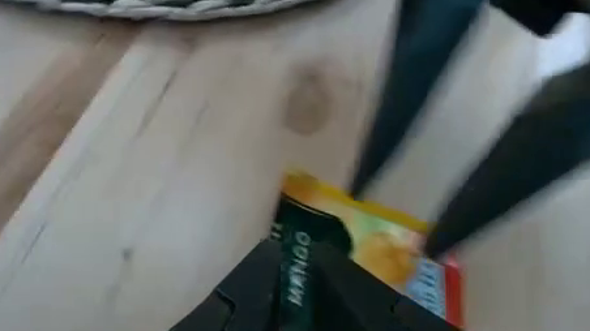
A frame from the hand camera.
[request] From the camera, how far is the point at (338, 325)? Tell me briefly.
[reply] The point at (338, 325) lies at roughly 80 millimetres from the camera.
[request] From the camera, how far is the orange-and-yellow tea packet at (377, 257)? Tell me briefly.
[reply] The orange-and-yellow tea packet at (377, 257) lies at roughly 143 millimetres from the camera.
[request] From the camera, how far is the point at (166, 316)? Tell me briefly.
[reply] The point at (166, 316) lies at roughly 107 millimetres from the camera.
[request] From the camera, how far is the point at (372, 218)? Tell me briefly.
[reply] The point at (372, 218) lies at roughly 150 millimetres from the camera.
